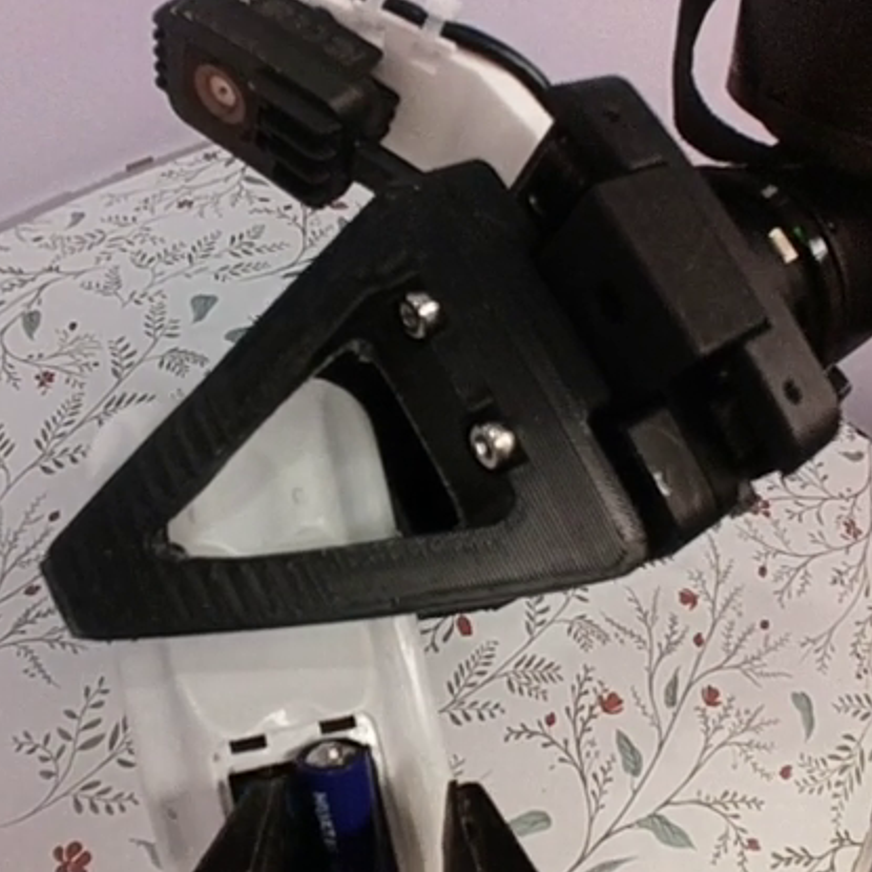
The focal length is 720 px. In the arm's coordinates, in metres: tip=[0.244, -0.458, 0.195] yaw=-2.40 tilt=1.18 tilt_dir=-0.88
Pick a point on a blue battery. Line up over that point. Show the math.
Blue battery: at (335, 772)
Going straight down, the gripper lands at: (366, 819)
Offset right in the picture ≈ -0.004 m
Offset up in the picture ≈ 0.005 m
Picture right, in the arm's axes = (cos(yaw), sin(yaw)) = (cos(-2.40), sin(-2.40)) = (-0.737, -0.675)
Picture up, in the arm's axes = (-sin(yaw), cos(yaw)) = (0.675, -0.737)
Move = offset right × picture right + offset up × picture up = -0.004 × (-0.737, -0.675) + 0.005 × (0.675, -0.737) = (0.006, -0.001) m
Goal = tip + move = (0.244, -0.458) + (0.006, -0.001) = (0.250, -0.459) m
Length of the move = √(0.006² + (-0.001)²) = 0.006 m
Lined up already (within 0.02 m)? 0.006 < 0.02, so yes
